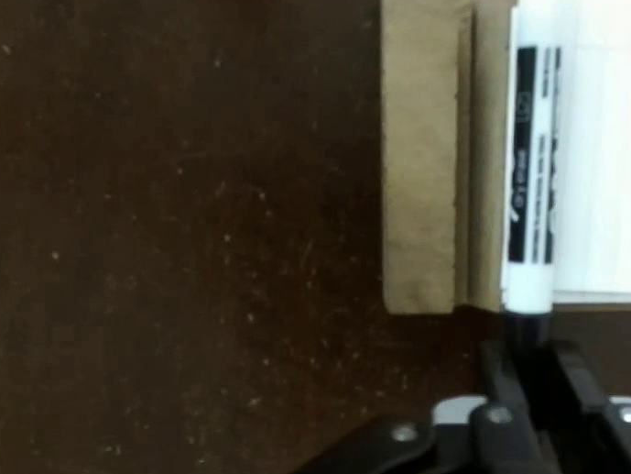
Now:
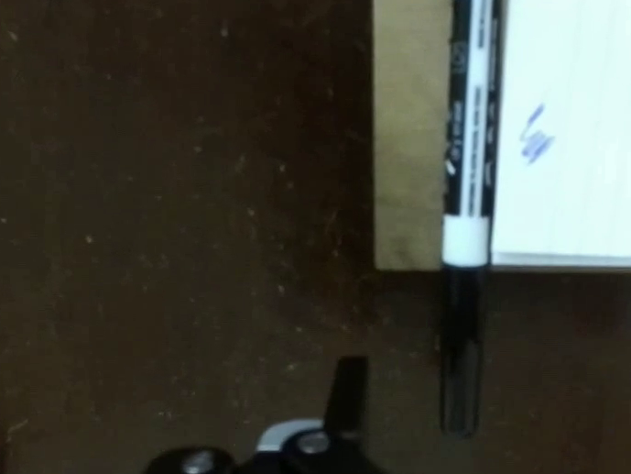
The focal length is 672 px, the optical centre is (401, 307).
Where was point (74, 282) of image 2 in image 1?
[33, 300]
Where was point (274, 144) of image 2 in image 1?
[256, 172]
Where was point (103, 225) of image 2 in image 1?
[72, 242]
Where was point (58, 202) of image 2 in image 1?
[27, 215]
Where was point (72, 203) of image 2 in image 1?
[43, 218]
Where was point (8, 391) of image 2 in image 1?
out of view
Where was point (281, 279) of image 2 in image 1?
[252, 307]
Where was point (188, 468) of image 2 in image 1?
on the gripper
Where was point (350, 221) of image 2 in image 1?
[325, 252]
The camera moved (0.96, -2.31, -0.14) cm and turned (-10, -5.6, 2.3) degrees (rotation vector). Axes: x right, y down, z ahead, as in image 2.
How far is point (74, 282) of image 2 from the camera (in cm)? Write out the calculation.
Same point in image 1: (33, 300)
Lens distortion: small
Corrected for the turn = (33, 300) rotated by (10, 5.6, -2.3) degrees = (107, 198)
Disparity in y = 198 - 282 = -84 px
Pixels from centre = 198 - 307 = -109 px
Depth = (focal length * move down - pixels from centre * move ahead) / disparity = (672 * (-2.31) - (-109) * (-0.14)) / (-84) = (-1552.32 - 15.26) / (-84) = -1567.58 / (-84) = 18.7 cm
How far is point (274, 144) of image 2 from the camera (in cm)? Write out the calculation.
Same point in image 1: (256, 172)
Lens distortion: small
Corrected for the turn = (256, 172) rotated by (10, 5.6, -2.3) degrees = (310, 53)
Disparity in y = 53 - 144 = -91 px
Pixels from centre = 53 - 307 = -254 px
Depth = (focal length * move down - pixels from centre * move ahead) / disparity = (672 * (-2.31) - (-254) * (-0.14)) / (-91) = (-1552.32 - 35.56) / (-91) = -1587.88 / (-91) = 17.4 cm
